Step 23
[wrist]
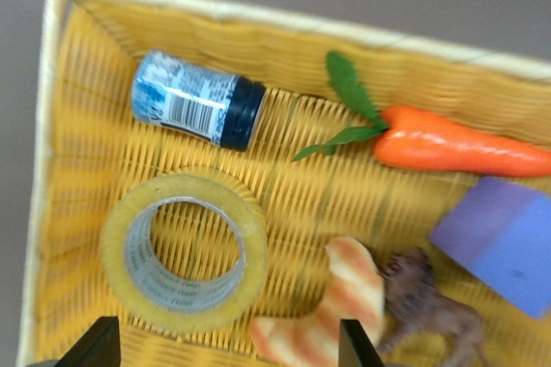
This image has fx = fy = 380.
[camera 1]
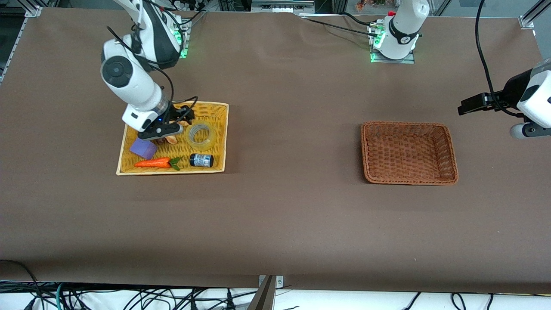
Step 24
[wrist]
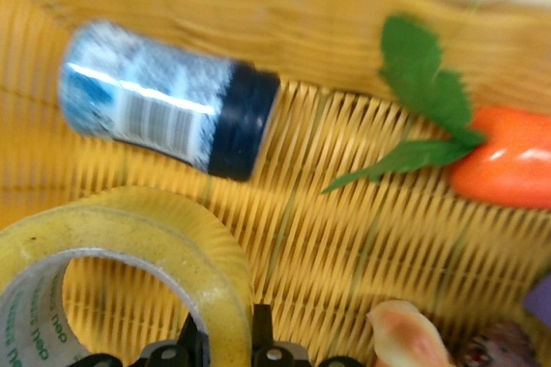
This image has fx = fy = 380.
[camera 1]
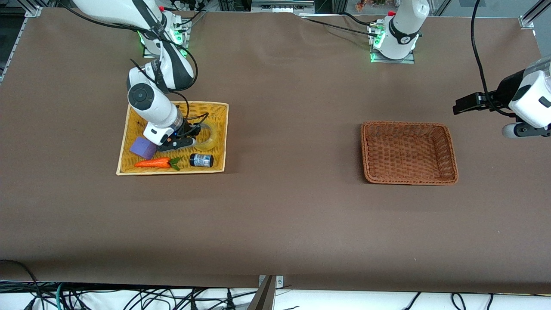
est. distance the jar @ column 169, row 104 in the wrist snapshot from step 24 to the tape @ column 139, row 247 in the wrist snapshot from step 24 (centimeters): 5.4
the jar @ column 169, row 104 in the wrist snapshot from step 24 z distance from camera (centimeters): 13.8
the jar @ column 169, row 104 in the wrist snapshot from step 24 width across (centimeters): 4.1
